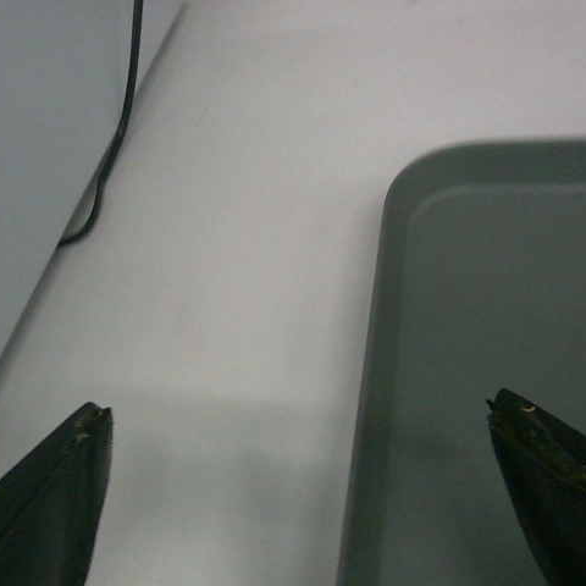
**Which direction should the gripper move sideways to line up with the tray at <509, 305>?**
right

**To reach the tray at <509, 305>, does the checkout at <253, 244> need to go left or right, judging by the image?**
right

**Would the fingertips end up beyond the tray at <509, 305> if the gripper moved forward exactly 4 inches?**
Yes

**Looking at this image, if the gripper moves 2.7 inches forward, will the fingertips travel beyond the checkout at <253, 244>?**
No

